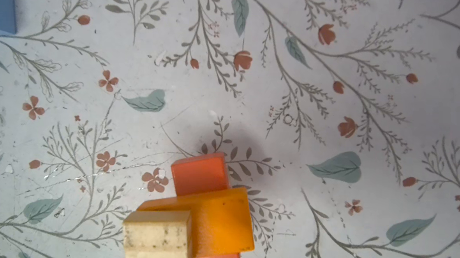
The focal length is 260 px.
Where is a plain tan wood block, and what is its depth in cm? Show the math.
Location: (157, 246)
Opposite edges: (124, 248), (191, 246)
Size in pixels = √((191 − 124)² + (248 − 246)²) = 67 px
Real size ≈ 3.1 cm
Depth = focal length × real size / size in pixels = 260 × 3.1 / 67 = 12.0 cm
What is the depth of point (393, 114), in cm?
16.5
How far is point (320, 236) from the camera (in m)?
0.18
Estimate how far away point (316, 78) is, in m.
0.17
